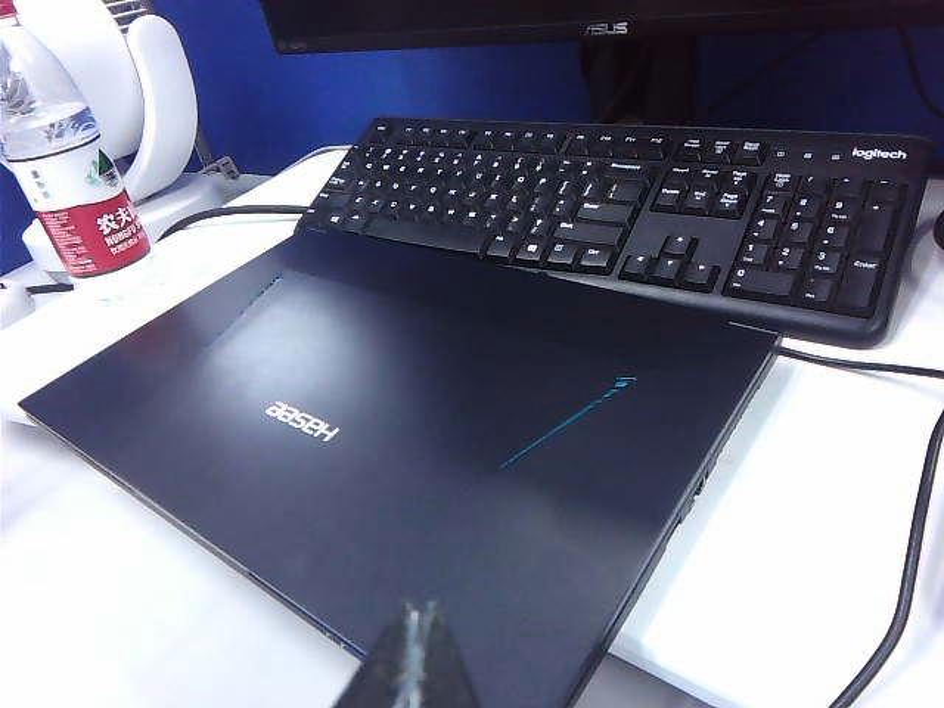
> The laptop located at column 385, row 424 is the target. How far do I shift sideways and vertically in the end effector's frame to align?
Left 41 mm and down 119 mm.
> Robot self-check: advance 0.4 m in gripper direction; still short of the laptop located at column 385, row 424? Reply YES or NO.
NO.
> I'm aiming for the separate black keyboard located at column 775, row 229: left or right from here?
Right.
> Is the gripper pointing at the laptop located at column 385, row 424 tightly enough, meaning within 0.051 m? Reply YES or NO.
NO.
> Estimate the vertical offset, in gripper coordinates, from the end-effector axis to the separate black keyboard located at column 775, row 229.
Down 65 mm.
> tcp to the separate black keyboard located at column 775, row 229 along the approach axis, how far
320 mm.
